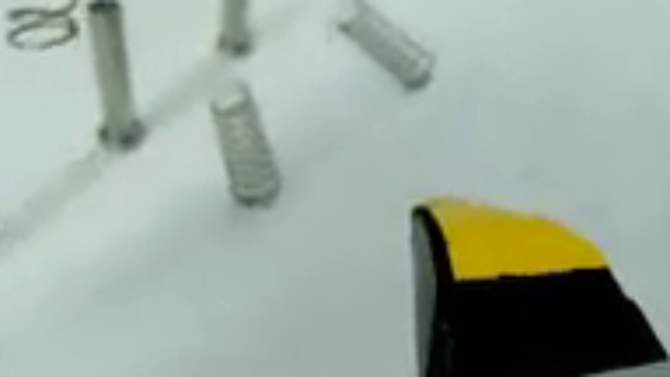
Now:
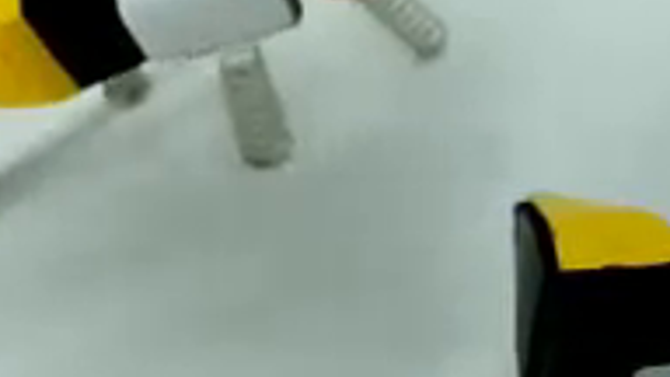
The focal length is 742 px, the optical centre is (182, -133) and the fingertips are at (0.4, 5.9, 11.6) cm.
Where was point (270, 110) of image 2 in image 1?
[259, 150]
